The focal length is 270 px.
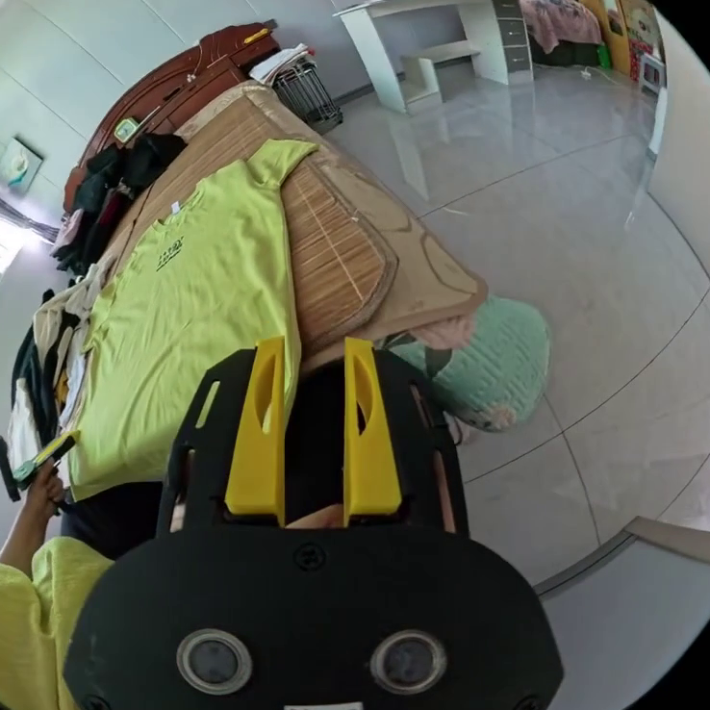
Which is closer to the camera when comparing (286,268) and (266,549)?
(266,549)

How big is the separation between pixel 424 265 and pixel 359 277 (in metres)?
0.104

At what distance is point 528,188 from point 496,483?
4.036 ft

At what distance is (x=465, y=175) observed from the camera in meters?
1.103

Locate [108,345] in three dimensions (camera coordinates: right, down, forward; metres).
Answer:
(-0.657, -0.024, 0.519)

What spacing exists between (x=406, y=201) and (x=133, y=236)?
49.84 inches

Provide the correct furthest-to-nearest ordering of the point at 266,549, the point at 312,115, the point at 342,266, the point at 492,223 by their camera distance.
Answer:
the point at 312,115
the point at 492,223
the point at 342,266
the point at 266,549

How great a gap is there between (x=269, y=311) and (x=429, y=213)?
3.606 ft

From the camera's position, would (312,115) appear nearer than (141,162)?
No

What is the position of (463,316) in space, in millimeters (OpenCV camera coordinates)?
(124, -42, 292)

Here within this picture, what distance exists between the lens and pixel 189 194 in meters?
0.687

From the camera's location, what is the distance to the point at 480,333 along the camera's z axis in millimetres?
305

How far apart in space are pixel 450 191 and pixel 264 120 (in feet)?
2.852

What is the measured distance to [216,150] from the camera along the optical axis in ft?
2.597

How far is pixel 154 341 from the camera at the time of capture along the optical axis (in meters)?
0.421

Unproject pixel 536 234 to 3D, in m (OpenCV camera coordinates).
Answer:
(0.754, -0.478, 0.903)

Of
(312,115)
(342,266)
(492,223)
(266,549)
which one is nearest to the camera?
(266,549)

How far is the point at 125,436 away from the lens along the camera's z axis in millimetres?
324

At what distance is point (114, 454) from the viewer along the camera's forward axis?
1.066ft

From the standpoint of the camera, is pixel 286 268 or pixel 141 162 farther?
pixel 141 162

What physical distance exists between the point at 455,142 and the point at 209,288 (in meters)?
1.590

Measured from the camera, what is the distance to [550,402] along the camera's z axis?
29.71 inches

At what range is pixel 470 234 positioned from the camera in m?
1.004
